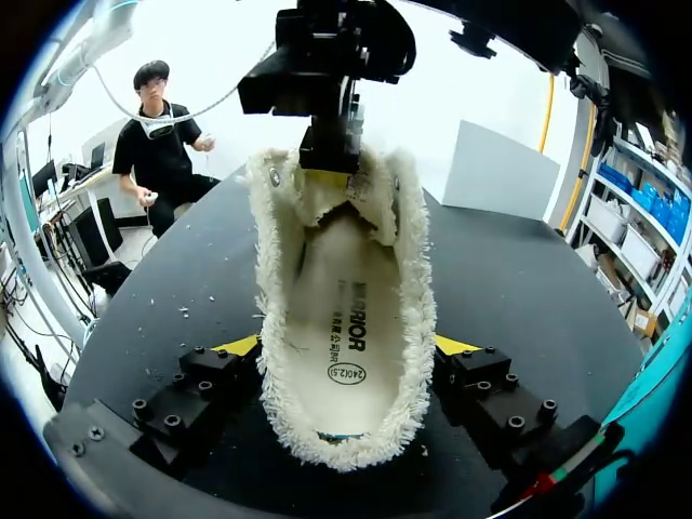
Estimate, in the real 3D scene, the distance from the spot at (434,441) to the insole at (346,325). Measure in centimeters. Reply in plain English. The distance from the spot at (434,441) to the insole at (346,325) is 8.3 centimeters.
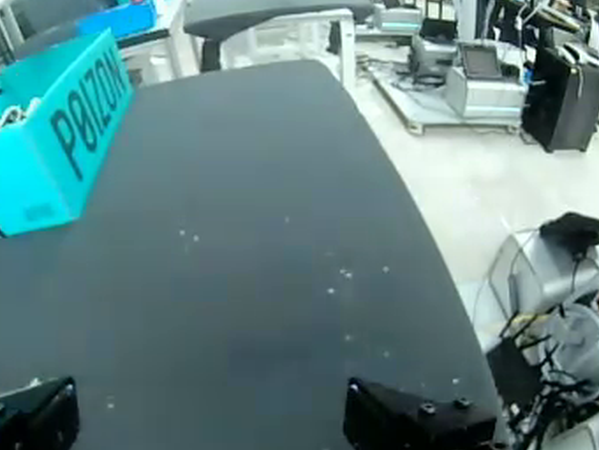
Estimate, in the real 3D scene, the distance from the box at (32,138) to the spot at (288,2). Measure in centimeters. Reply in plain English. The distance from the box at (32,138) to the spot at (288,2) is 119.0 centimeters.
